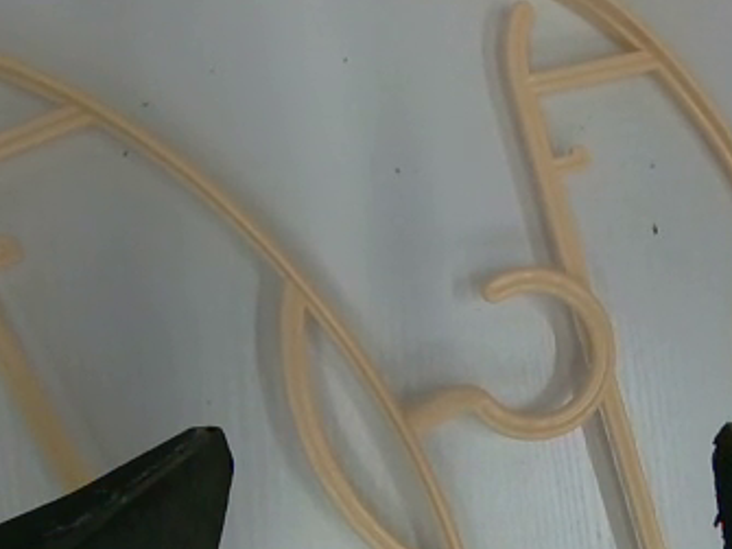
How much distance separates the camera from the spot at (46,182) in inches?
It's roughly 12.4 inches from the lens.
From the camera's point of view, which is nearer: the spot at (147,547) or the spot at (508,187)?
The nearer one is the spot at (147,547).
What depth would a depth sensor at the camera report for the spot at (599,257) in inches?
It's about 13.5 inches away.
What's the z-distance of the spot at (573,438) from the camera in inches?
13.1 inches from the camera.
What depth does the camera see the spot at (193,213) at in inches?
Roughly 12.6 inches.
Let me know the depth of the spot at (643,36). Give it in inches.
Close to 13.8 inches.
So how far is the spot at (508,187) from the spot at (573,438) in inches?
Approximately 4.1 inches.
